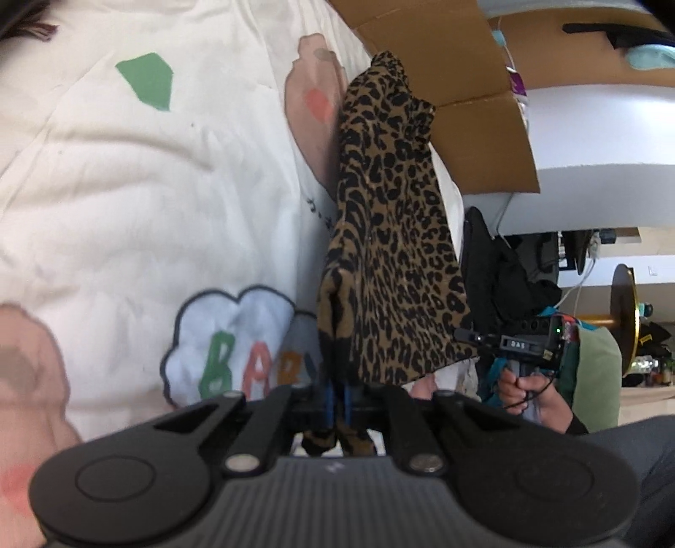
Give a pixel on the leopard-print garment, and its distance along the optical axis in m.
392,261, 0.317 m

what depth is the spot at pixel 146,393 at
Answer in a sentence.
The estimated depth of the spot at pixel 146,393 from the camera is 0.126 m.

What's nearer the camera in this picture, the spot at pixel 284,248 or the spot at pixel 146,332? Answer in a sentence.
Weighing the spot at pixel 284,248 against the spot at pixel 146,332 for camera distance, the nearer is the spot at pixel 146,332.

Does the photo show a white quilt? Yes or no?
Yes.

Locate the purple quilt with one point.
I don't see a purple quilt.

